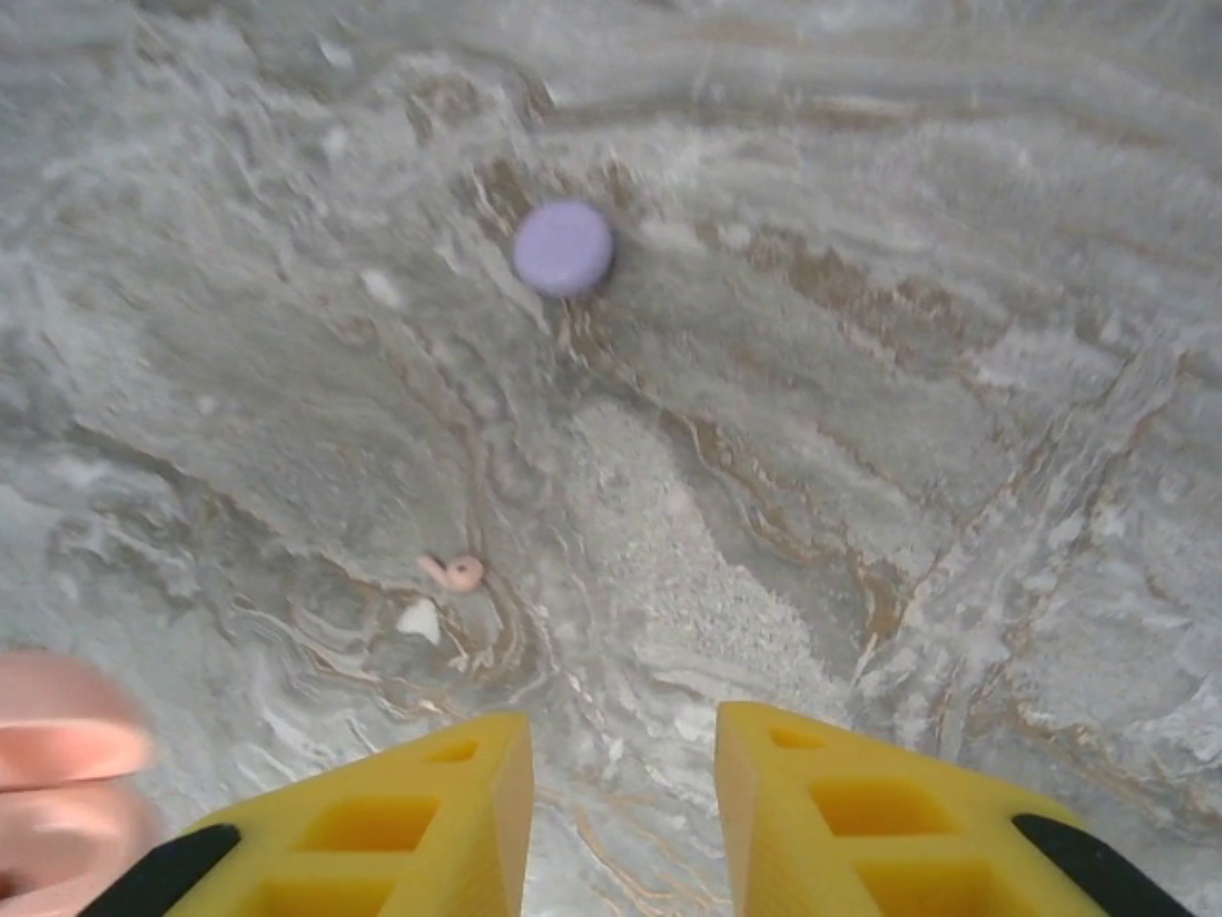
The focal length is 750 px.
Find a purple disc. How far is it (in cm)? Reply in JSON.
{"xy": [564, 249], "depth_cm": 36.0}
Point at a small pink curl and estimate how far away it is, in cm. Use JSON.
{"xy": [459, 570], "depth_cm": 32.9}
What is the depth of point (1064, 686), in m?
0.28
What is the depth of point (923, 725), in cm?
28.2
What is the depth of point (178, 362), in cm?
41.4
